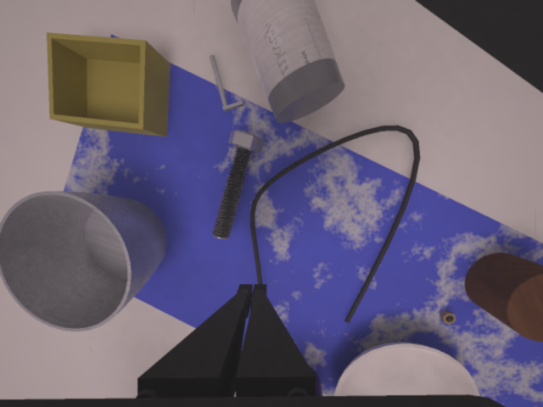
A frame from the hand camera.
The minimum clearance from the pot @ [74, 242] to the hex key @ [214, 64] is 111 millimeters.
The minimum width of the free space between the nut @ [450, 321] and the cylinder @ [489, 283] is 19 millimeters.
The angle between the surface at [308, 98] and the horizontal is 90 degrees.
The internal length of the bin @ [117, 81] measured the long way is 70 millimeters.
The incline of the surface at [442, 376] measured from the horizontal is 34 degrees.
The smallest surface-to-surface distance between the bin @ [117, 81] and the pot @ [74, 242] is 53 millimeters.
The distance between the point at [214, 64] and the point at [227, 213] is 124 millimeters.
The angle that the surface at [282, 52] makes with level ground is 20 degrees.
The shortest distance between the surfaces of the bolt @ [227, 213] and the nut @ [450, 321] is 202 millimeters.
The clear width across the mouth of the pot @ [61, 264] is 99 millimeters.
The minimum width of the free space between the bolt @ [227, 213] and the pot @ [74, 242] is 48 millimeters.
